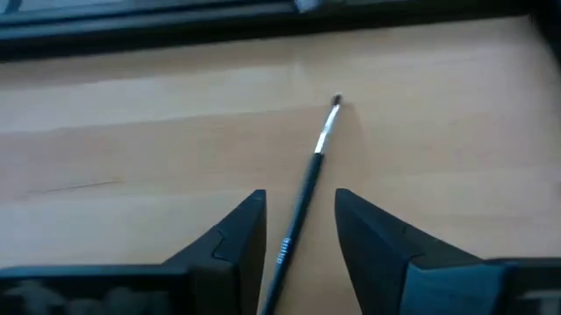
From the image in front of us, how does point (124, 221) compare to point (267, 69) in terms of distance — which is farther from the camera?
point (267, 69)

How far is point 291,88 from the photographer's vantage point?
0.172m

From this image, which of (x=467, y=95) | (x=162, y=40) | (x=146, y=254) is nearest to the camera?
(x=146, y=254)

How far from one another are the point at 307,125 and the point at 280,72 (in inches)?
1.60

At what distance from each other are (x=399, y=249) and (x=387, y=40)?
15.6cm

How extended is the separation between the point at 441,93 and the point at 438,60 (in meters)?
0.023

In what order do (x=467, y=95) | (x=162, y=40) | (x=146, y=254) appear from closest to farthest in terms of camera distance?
(x=146, y=254), (x=467, y=95), (x=162, y=40)

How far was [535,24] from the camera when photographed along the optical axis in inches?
6.89

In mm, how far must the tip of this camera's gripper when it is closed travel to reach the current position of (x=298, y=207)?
34

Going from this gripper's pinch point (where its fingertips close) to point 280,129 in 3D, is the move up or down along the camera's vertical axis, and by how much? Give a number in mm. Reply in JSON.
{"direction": "up", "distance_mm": 33}

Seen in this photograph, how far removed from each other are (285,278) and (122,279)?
108mm

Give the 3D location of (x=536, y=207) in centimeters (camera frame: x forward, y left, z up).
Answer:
(13.5, -12.3, -2.5)

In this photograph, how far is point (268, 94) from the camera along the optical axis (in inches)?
6.75

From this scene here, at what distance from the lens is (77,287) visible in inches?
1.31

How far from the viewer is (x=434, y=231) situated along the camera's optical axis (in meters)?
0.135

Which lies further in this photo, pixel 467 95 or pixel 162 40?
pixel 162 40

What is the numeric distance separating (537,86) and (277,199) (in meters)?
0.160

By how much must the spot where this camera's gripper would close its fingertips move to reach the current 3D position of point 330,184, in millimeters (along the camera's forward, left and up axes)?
(38, -16, 4)

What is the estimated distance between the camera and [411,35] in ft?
0.593

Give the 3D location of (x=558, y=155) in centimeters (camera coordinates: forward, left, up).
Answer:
(14.4, -14.3, 0.0)

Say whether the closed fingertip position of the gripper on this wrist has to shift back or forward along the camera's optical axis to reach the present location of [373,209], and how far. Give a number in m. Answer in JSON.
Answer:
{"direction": "back", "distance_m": 0.023}

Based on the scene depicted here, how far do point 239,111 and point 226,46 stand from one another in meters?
0.051

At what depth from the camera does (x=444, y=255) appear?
0.199ft

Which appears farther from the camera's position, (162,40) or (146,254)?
(162,40)

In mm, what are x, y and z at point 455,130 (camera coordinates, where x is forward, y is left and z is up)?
(154, -96, 13)

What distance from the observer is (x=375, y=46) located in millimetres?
179

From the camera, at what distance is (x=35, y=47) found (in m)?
0.186
